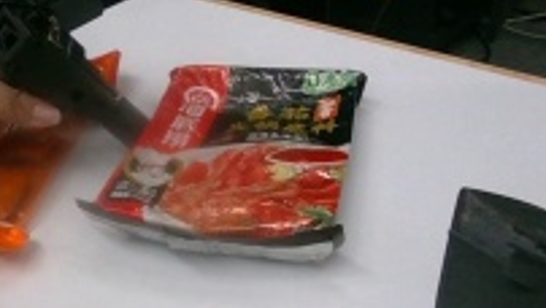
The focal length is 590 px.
Distance of pixel (433, 106) from the lens?
(A) 47.2 cm
(B) 95.7 cm
A
Camera-to-pixel (160, 147) range?
(A) 39.6 cm
(B) 20.4 cm
A
how far away is pixel (290, 36) from pixel (433, 106)
(A) 17.6 cm
(B) 5.5 cm
(C) 9.9 cm
(D) 31.3 cm
A
Pixel (360, 98) vs pixel (290, 36): is the first one farther from the camera?
(A) Yes
(B) No
B
distance camera pixel (239, 274)
(A) 33.2 cm
(B) 68.1 cm
(C) 140.0 cm
(D) 16.1 cm
A
What's the depth to pixel (155, 255)?
(A) 34.5 cm
(B) 68.7 cm
(C) 137.0 cm
A
What's the depth to pixel (31, 212)?
(A) 37.8 cm
(B) 17.9 cm
(C) 8.5 cm
A
